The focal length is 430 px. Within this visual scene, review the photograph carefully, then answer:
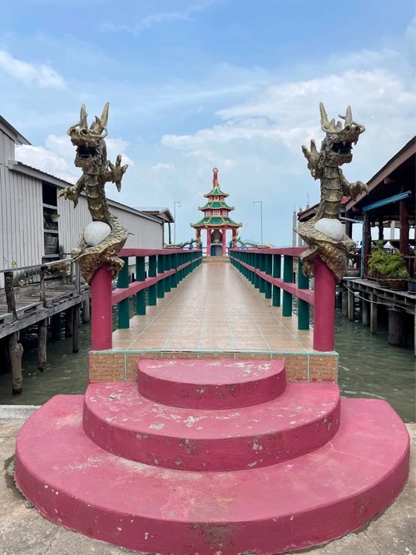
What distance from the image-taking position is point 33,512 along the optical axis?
319 cm

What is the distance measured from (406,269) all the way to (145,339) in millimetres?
11393

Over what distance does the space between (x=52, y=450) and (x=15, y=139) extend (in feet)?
42.7

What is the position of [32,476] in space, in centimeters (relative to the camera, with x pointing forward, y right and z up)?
(327, -133, -151)

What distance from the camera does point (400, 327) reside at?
1304 centimetres

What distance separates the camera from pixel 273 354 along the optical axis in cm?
452

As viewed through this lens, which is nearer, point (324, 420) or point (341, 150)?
point (324, 420)

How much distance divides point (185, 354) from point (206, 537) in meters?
2.06

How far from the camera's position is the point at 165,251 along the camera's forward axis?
9.31 m

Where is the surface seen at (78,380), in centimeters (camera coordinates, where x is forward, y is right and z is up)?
(1024, -308, -246)

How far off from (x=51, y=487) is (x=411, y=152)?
496 inches

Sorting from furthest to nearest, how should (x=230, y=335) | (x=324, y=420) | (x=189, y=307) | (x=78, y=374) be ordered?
(x=78, y=374)
(x=189, y=307)
(x=230, y=335)
(x=324, y=420)

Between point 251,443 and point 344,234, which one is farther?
point 344,234

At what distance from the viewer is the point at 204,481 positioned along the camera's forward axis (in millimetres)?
3146

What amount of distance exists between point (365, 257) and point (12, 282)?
14.6 meters

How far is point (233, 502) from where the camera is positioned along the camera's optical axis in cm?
286

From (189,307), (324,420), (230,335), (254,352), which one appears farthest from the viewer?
(189,307)

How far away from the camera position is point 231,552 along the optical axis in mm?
2691

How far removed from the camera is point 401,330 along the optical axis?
13055 mm

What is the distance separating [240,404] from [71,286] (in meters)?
13.1

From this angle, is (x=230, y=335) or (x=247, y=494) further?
(x=230, y=335)

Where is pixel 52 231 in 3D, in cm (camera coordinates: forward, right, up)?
(1653, -597, 176)

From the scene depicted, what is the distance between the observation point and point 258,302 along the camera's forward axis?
8781mm
